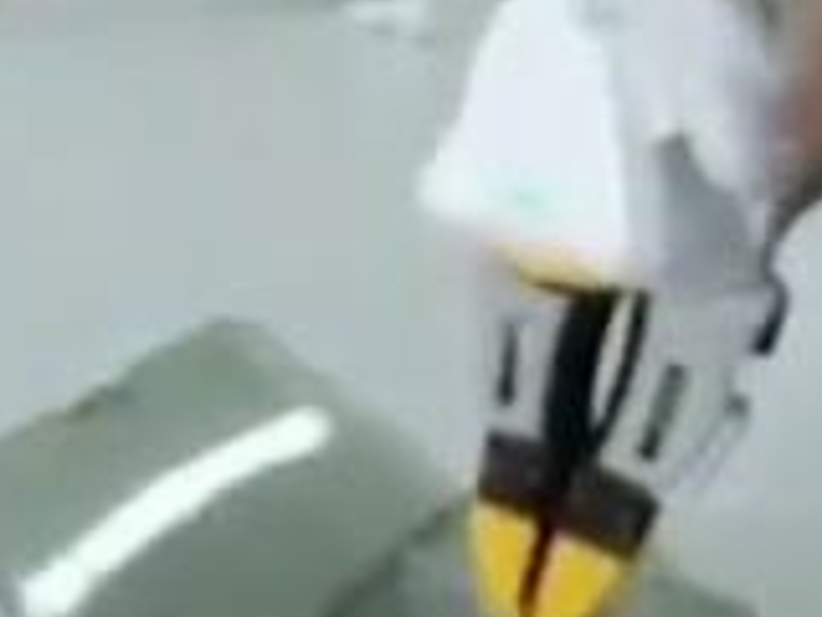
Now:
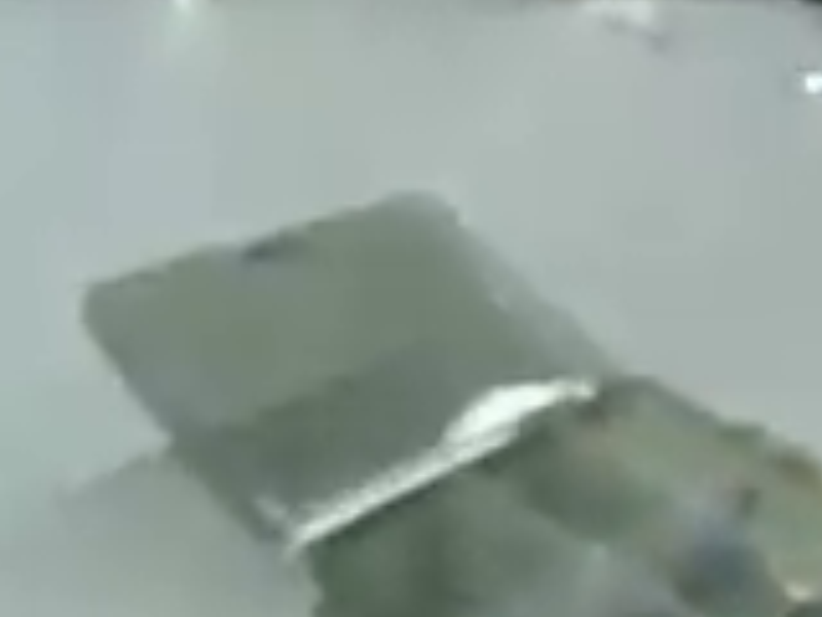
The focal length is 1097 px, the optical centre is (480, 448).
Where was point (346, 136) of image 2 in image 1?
[130, 199]
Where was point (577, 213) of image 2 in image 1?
[374, 265]
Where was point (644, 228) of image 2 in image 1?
[443, 275]
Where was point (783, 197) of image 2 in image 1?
hidden
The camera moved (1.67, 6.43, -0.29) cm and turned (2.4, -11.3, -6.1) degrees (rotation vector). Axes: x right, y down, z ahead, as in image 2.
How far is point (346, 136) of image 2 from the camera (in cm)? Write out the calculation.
Same point in image 1: (130, 199)
Lens distortion: too large to triangulate
Depth by eye ≈ 75.5 cm
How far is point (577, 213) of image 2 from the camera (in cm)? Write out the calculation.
Same point in image 1: (374, 265)
Lens distortion: small
Corrected for the turn = (374, 265) rotated by (-2.4, 11.3, 6.1) degrees = (608, 313)
Shift in y = 313 - 213 = 100 px
Pixels from centre = 313 - 448 = -135 px
Depth = (focal length × move down - pixels from centre × move ahead) / shift = (1097 × 6.43 - (-135) × (-0.29)) / 100 = (7053.71 - 39.15) / 100 = 7014.56 / 100 = 70.1 cm
